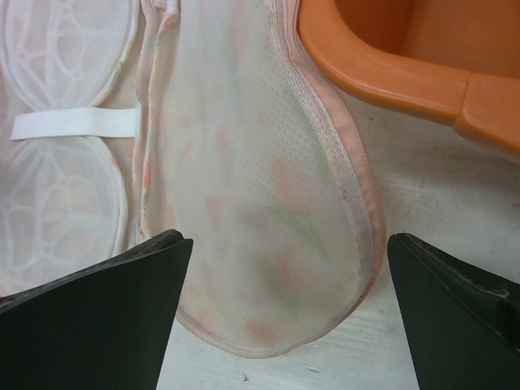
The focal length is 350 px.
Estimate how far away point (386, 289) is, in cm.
21.6
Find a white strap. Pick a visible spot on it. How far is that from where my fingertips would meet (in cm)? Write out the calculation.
Where the fingertips would meet: pixel (286, 237), depth ≈ 14.9 cm
White strap: pixel (89, 121), depth ≈ 28.5 cm
Ahead = object depth − fingertip depth = 28.5 − 14.9 = 13.6 cm
Right of the fingertips ≈ -16.3 cm
Down from the fingertips ≈ -7.8 cm
Total distance = √(ahead² + right² + down²) = √(13.6² + (-16.3)² + (-7.8)²) = 22.6 cm
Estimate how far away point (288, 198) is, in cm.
16.3
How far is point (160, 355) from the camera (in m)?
0.120
